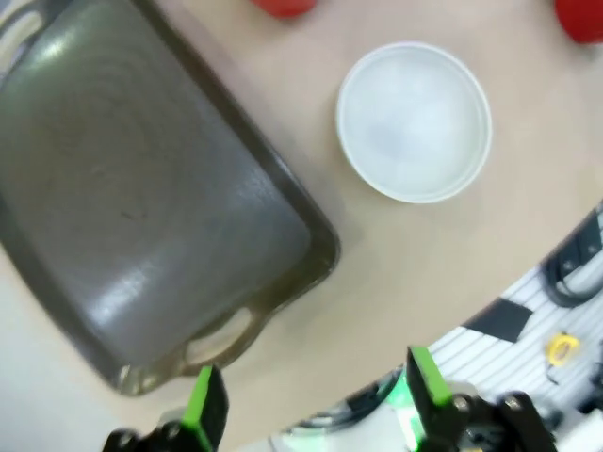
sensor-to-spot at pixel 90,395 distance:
0.328 meters
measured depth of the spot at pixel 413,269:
0.285 meters
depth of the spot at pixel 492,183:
0.268 meters
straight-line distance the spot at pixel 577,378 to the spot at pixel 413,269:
0.574 meters
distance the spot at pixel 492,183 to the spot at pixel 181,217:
0.271 meters
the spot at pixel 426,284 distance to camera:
0.288 meters
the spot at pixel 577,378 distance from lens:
0.485 meters
